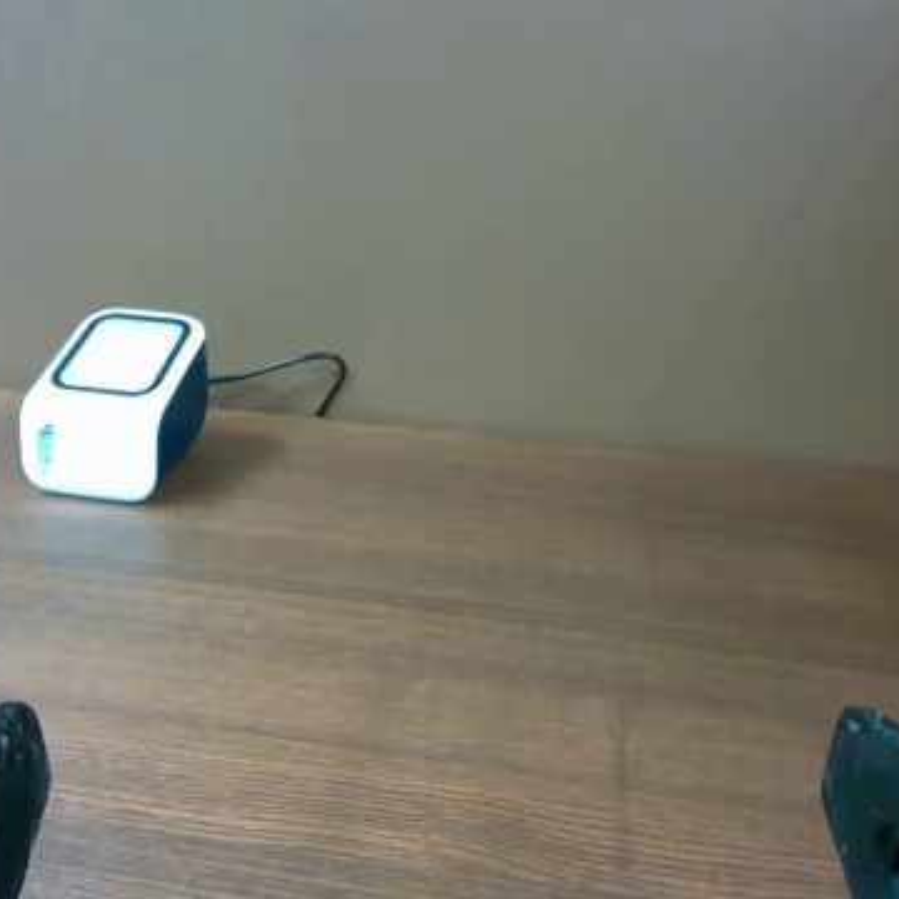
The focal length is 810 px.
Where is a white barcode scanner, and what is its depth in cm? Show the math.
Pixel: (113, 403)
Edges: (23, 405), (206, 405)
Apparent size = 206 − 23 = 183 px
Actual size ≈ 11.1 cm
Depth = focal length × actual size / apparent size = 810 × 11.1 / 183 = 49.1 cm
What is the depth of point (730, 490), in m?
0.586
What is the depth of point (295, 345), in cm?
64.0
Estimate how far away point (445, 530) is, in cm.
51.1
